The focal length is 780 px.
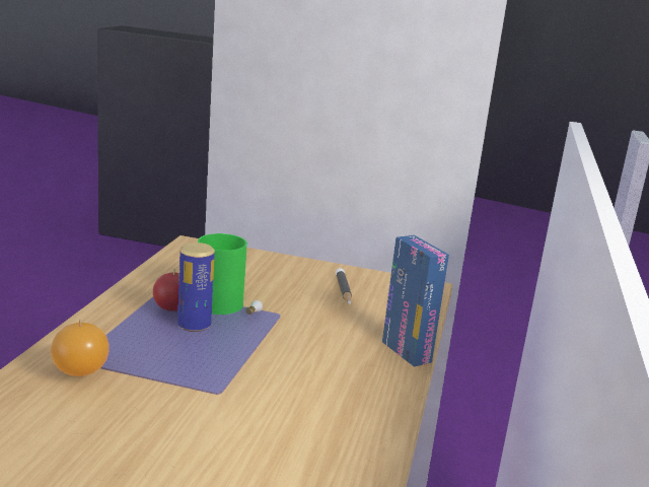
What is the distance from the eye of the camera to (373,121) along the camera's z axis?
164.6 centimetres

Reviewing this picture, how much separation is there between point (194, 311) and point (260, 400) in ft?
0.711

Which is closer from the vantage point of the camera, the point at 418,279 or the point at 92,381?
the point at 92,381

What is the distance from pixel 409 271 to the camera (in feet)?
3.890

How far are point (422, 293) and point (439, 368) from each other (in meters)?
0.675

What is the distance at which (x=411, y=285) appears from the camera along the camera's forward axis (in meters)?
1.185

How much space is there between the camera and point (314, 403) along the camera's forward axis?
107.9cm

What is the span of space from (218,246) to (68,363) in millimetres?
370

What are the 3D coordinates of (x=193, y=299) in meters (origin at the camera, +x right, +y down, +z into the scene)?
(-0.204, 0.087, 1.215)

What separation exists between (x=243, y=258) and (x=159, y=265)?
0.261 metres

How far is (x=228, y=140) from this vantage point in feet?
5.704

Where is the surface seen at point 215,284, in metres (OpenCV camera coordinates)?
(-0.179, 0.068, 1.286)

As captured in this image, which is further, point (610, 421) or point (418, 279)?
point (418, 279)

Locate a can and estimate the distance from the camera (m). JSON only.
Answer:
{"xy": [196, 286], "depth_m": 1.207}

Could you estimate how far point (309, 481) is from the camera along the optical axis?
918mm

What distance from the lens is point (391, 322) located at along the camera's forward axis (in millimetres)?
1239

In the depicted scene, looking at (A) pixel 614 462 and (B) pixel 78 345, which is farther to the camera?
(B) pixel 78 345

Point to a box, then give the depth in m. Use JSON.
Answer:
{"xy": [415, 299], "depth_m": 1.180}

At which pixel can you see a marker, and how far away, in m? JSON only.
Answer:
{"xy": [344, 285], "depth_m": 1.434}

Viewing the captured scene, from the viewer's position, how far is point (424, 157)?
5.396ft
